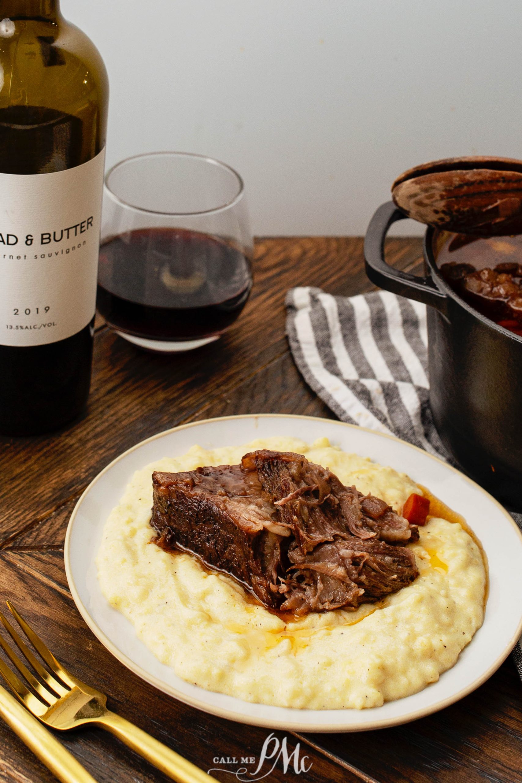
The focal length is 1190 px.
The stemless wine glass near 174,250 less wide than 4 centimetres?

No

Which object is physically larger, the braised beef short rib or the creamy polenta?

the creamy polenta

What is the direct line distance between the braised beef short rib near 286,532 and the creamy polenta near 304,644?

I get 5.4 centimetres.

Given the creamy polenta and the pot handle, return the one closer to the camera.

The closer one is the creamy polenta.

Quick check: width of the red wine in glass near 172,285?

Probably around 8.9 centimetres.

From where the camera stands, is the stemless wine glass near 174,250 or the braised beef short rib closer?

The braised beef short rib is in front.

